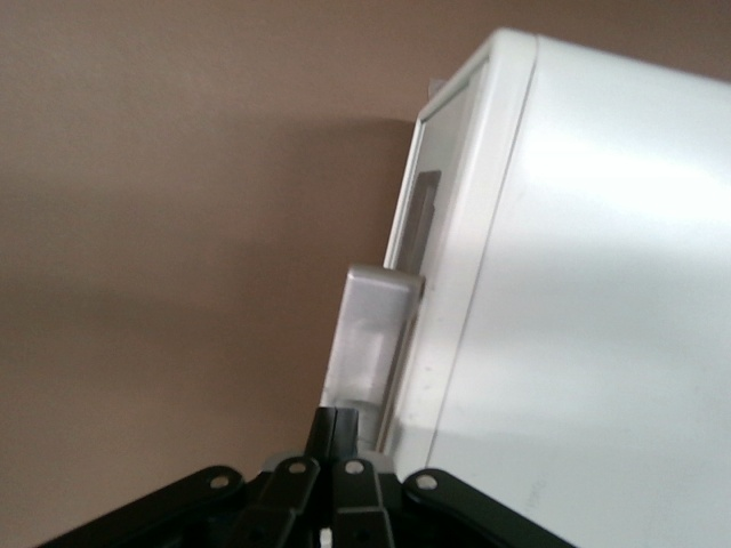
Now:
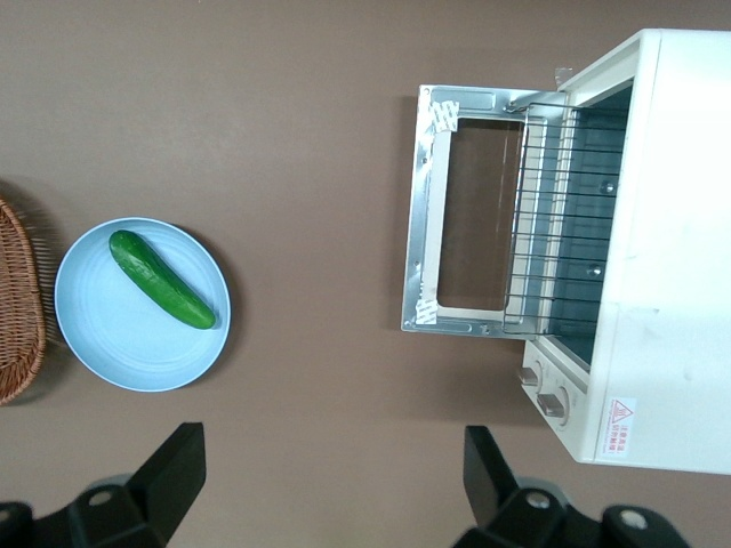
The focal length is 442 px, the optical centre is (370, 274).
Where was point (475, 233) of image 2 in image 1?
[281, 316]
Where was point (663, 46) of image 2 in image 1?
[540, 82]
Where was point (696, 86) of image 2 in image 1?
[603, 195]
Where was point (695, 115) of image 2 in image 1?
[591, 263]
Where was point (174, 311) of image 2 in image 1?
out of view
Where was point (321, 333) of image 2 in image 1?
[25, 436]
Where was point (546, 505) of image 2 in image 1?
on the gripper
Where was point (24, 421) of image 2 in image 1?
out of view
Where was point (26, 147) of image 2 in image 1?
out of view
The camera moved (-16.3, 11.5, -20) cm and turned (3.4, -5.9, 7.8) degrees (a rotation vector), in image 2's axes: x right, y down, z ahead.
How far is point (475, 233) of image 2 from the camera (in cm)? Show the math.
Match in image 1: (281, 316)
Lens distortion: small
With the camera's turn undone = (281, 316) rotated by (-3.4, 5.9, -7.8) degrees = (335, 350)
Shift in x = 335 - 475 = -140 px
Pixels from centre = 335 - 370 = -35 px
Depth = (focal length × move right - pixels from centre × move ahead) / shift = (442 × (-16.3) - (-35) × (-20)) / (-140) = (-7204.6 - 700) / (-140) = -7904.6 / (-140) = 56.5 cm
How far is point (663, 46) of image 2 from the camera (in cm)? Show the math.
Match in image 1: (540, 82)
Lens distortion: small
With the camera's turn undone = (540, 82) rotated by (-3.4, 5.9, -7.8) degrees = (562, 80)
Shift in x = 562 - 663 = -101 px
Pixels from centre = 562 - 370 = 192 px
Depth = (focal length × move right - pixels from centre × move ahead) / shift = (442 × (-16.3) - 192 × (-20)) / (-101) = (-7204.6 - (-3840)) / (-101) = -3364.6 / (-101) = 33.3 cm
